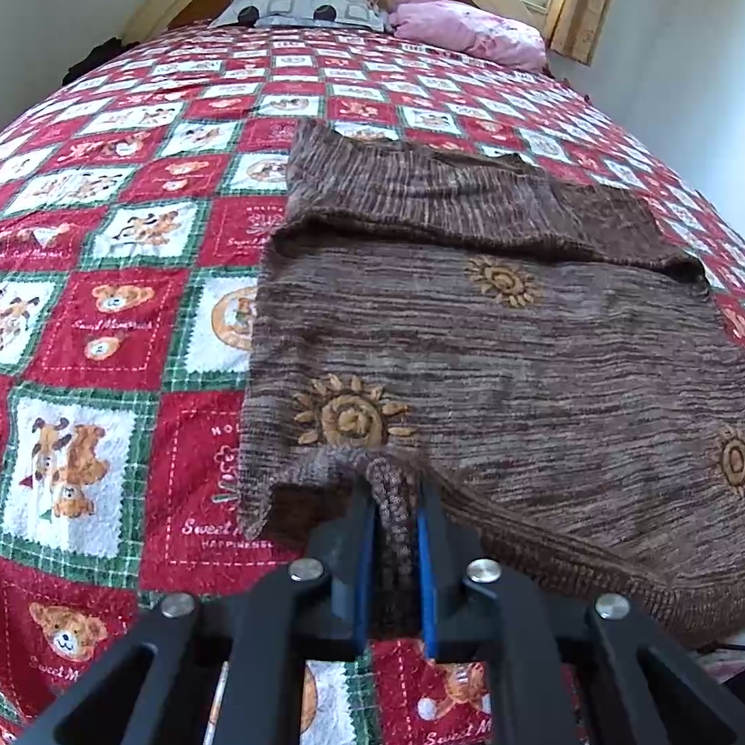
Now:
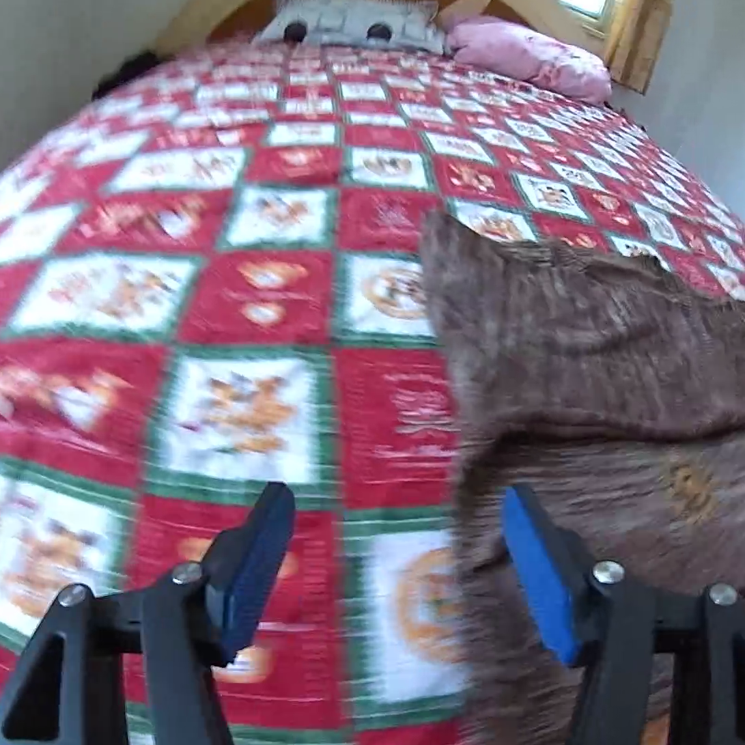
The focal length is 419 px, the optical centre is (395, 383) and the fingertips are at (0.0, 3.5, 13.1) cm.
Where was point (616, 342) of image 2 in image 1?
[445, 193]
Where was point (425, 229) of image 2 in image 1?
[296, 132]
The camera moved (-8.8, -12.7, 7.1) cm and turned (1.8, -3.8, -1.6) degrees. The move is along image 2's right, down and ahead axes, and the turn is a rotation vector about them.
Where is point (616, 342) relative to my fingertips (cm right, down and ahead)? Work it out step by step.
In image 1: (445, 193)
Lens distortion: too large to triangulate
Depth ≈ 27.0 cm
Right of the camera ≈ 15.9 cm
Down from the camera ≈ -3.0 cm
From the fingertips = (right, down, depth) − fingertips = (15.9, -3.0, 27.0) − (0.0, 3.5, 13.1) = (15.9, -6.5, 13.9) cm
Between the fingers? no
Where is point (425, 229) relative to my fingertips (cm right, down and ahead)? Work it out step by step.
In image 1: (296, 132)
Lens distortion: too large to triangulate
Depth ≈ 28.8 cm
Right of the camera ≈ 2.2 cm
Down from the camera ≈ -11.1 cm
From the fingertips = (right, down, depth) − fingertips = (2.2, -11.1, 28.8) − (0.0, 3.5, 13.1) = (2.2, -14.6, 15.7) cm
Between the fingers? no
